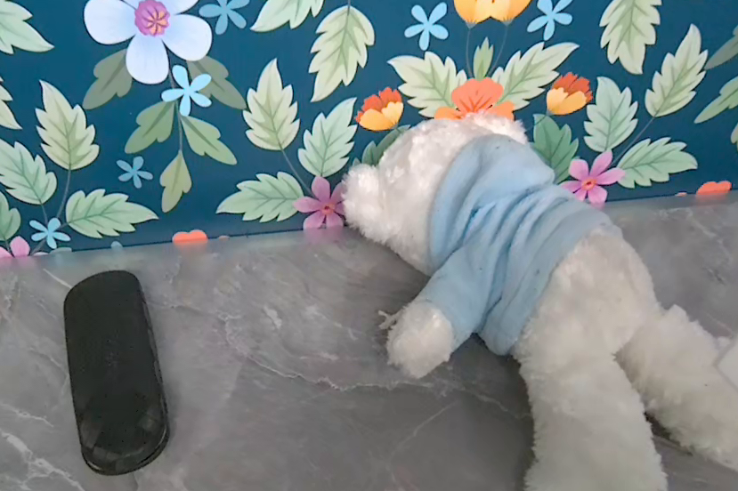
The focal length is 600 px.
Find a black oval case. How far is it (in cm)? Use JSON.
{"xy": [117, 374], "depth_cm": 40.6}
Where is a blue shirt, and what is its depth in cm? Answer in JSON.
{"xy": [523, 284], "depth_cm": 37.0}
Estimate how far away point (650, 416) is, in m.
0.410
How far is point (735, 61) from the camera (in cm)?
48.0
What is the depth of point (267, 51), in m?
0.441
